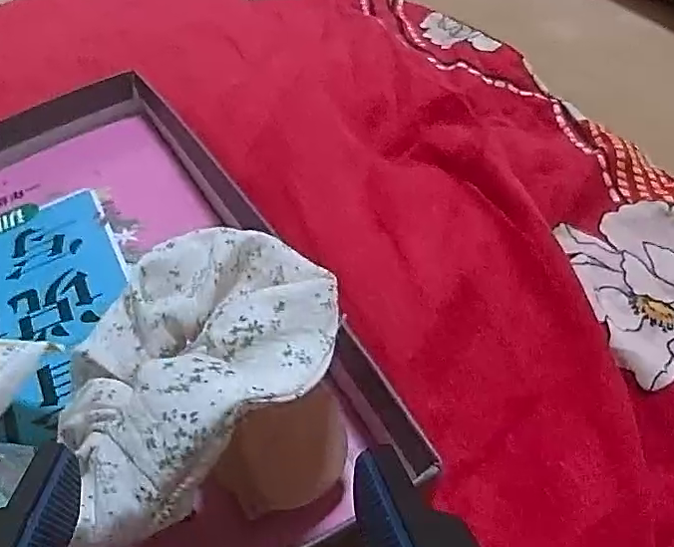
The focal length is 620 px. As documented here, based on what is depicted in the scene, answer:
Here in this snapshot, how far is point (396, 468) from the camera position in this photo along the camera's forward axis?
10.7 cm

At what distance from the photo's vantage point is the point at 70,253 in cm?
26.4

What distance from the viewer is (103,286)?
0.24 m

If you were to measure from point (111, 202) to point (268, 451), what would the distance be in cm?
18.7

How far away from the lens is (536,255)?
225 millimetres

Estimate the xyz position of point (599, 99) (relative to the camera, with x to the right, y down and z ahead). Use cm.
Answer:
(15.8, -10.1, 33.0)

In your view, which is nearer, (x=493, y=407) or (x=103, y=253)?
(x=493, y=407)

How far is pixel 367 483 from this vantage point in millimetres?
108

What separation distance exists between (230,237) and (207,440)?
7.3 cm

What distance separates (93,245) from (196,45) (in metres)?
0.23

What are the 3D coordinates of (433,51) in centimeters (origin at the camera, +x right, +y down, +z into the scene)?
(6.5, -14.0, 37.0)

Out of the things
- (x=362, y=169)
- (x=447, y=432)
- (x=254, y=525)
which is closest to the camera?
(x=254, y=525)

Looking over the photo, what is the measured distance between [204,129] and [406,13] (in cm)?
19.5

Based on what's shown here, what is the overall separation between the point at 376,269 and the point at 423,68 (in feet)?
0.56

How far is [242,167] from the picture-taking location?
293 millimetres

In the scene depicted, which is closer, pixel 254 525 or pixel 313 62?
pixel 254 525

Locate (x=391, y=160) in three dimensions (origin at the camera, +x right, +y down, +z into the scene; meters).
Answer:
(0.028, -0.055, 0.301)

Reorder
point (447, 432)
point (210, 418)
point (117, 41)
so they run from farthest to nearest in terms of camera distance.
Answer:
1. point (117, 41)
2. point (447, 432)
3. point (210, 418)

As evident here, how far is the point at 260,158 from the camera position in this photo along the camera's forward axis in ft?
0.97

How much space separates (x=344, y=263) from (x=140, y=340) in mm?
89

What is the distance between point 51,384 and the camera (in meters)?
0.21

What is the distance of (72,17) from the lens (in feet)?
1.74

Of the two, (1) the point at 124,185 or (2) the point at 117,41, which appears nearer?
(1) the point at 124,185
